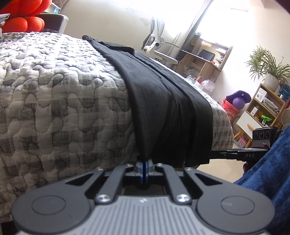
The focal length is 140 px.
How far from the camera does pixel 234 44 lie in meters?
1.584

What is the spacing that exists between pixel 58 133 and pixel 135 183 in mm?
94

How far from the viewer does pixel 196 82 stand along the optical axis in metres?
1.871

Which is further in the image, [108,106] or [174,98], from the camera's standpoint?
[174,98]

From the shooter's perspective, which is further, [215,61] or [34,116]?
[215,61]

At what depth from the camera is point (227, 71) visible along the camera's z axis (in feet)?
5.657

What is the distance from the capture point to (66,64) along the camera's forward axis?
14.3 centimetres

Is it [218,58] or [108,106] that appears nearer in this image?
[108,106]

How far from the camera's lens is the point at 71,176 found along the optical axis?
0.142 meters

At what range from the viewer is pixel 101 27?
68.12 inches

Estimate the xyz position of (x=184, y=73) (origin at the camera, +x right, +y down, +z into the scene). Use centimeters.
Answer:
(81.2, -106.1, 242.4)

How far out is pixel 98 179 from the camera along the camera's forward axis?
0.241 feet

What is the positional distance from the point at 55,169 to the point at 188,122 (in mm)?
214

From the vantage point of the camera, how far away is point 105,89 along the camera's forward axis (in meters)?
0.148

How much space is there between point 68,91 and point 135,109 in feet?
0.266

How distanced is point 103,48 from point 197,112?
0.299 m

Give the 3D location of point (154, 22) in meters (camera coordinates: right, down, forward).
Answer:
(0.166, -1.502, 1.496)
